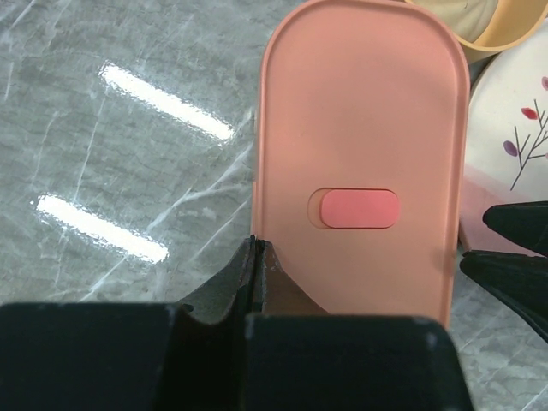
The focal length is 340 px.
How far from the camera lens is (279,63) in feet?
0.472

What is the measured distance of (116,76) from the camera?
0.602 feet

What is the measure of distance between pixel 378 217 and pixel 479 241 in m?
0.107

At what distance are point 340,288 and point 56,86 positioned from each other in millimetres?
184

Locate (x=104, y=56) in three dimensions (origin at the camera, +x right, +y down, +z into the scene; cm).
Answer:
(-9.2, -8.3, 18.1)

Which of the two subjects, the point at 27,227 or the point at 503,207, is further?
the point at 27,227

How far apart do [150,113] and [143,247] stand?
7.7cm

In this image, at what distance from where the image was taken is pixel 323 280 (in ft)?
0.532

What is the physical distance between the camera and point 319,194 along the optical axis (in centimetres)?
15.6

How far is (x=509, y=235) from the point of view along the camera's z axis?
0.159 m

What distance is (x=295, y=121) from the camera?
149 millimetres

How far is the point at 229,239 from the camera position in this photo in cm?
20.2

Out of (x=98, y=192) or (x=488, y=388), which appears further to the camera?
(x=488, y=388)

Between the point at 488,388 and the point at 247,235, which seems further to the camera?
the point at 488,388

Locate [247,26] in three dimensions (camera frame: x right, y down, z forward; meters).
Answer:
(-0.014, -0.105, 0.192)

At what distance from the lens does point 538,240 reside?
0.496ft

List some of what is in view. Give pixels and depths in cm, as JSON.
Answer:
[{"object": "grey marbled bench", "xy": [111, 171], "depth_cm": 18.8}]
